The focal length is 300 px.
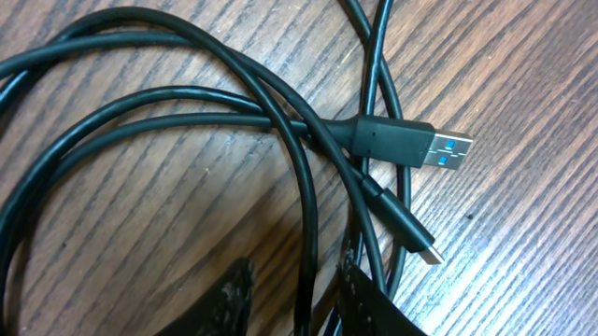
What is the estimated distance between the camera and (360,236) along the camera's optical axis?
10.8 cm

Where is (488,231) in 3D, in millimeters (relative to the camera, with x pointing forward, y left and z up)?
(113, -71, -24)

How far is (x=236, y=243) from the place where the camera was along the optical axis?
0.108m

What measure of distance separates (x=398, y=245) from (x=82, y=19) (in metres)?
0.135

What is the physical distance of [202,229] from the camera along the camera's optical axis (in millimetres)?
108

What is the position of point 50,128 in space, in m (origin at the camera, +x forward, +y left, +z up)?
(0.105, 0.088, 0.014)

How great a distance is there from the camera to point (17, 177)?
105mm

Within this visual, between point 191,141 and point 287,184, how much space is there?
0.123 ft

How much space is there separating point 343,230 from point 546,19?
112mm

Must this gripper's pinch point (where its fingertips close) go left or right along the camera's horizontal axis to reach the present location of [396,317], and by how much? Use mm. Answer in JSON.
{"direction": "right", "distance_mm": 20}

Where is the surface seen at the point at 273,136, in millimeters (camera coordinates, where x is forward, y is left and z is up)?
(109, 10, 11)

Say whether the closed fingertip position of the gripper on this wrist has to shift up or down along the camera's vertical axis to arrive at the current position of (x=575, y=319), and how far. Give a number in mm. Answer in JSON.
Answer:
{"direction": "down", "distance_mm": 24}

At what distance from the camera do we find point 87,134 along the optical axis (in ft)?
0.331

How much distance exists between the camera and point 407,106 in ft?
0.368

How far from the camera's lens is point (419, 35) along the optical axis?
4.44 inches

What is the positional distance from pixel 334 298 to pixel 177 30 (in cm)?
10.9

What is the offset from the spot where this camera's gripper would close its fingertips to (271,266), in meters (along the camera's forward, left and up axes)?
(0.013, 0.009, -0.001)

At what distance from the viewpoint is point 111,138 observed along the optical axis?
4.02 inches

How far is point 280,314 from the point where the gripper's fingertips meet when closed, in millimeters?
24

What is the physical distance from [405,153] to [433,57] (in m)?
0.043

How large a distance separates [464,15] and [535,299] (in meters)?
0.111

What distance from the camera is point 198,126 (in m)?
0.108
